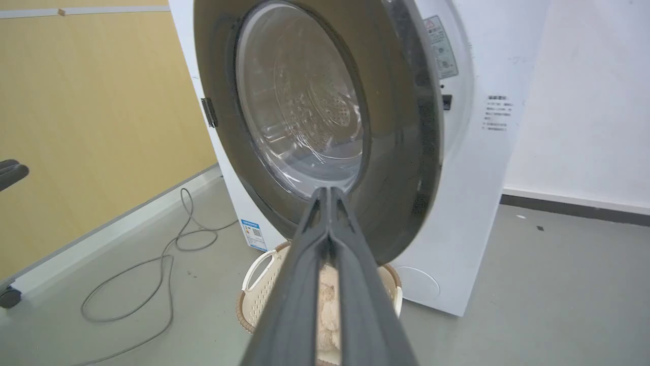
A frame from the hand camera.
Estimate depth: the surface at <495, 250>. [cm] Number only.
72.3

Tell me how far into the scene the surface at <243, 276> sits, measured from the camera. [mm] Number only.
746

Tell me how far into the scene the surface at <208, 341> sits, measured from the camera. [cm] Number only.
58.2

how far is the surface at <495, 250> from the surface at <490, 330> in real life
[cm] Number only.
26.6

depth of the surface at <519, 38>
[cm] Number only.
27.5

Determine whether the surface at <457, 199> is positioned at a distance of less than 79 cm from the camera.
Yes.

